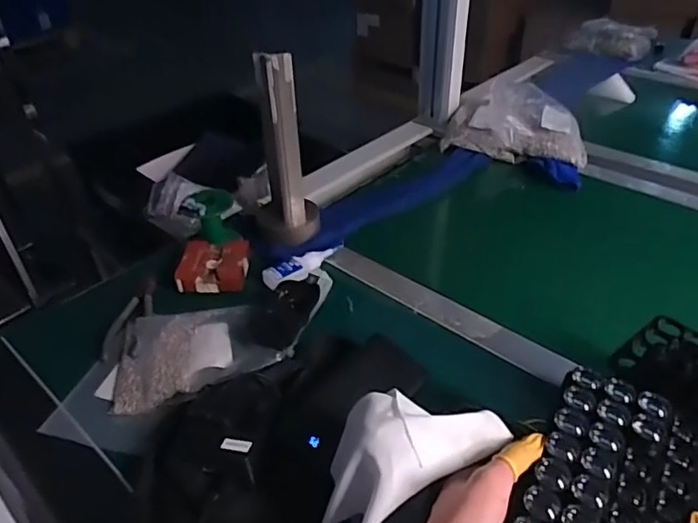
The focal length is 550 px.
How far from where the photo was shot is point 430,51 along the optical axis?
0.993m

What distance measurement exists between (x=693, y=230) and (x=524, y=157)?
0.882ft

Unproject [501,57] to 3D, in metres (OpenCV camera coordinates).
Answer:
(0.679, -0.906, 2.443)

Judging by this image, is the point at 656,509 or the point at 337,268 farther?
the point at 337,268

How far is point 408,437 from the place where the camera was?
376 millimetres

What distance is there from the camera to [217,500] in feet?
1.463

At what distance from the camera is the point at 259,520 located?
0.423 metres

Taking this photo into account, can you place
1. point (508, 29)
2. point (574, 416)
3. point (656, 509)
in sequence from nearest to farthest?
point (656, 509), point (574, 416), point (508, 29)

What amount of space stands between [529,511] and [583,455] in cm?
5.8

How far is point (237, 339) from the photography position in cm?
60.3

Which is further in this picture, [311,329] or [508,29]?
[508,29]

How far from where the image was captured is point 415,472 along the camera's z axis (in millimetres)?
368

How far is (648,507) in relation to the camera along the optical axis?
35.6 cm

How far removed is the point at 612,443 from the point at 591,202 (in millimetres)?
601

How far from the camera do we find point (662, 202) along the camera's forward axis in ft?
2.714

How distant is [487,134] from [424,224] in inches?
10.33

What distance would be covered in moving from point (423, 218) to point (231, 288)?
572mm

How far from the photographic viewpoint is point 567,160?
87.3 centimetres

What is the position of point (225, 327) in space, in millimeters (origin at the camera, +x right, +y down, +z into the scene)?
(-140, 75, 619)

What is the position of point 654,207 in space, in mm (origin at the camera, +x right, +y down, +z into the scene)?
(466, -83, 837)

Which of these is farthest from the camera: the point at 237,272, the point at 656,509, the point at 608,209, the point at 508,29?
the point at 508,29

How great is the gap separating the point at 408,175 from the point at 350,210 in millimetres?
135

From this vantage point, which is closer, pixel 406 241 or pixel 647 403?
pixel 647 403
